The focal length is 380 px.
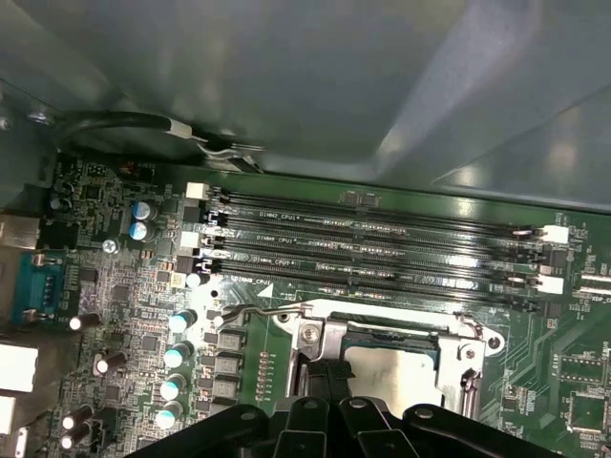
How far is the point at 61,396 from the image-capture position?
170 mm

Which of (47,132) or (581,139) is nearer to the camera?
(581,139)

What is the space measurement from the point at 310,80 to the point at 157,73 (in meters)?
0.038

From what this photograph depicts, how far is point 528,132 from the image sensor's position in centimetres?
8.9

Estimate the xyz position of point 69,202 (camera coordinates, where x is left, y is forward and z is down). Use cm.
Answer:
(10.8, 17.3, -1.4)

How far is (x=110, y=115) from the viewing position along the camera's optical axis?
0.113 metres

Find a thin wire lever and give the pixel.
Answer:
(263, 309)

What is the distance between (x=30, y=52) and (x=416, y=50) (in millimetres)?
83

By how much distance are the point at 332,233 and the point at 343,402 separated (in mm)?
73

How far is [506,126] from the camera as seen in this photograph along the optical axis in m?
0.088

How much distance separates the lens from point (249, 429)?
0.101 meters

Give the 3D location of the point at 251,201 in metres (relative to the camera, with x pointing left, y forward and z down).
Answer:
(0.023, 0.169, -0.014)

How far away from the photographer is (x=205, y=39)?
0.245 ft

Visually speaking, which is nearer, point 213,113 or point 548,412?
point 213,113

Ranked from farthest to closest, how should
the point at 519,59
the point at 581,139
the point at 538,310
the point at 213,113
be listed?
the point at 538,310, the point at 213,113, the point at 581,139, the point at 519,59

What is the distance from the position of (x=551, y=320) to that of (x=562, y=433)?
0.164ft

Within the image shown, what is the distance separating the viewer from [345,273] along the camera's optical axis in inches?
6.63

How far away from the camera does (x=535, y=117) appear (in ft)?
0.265
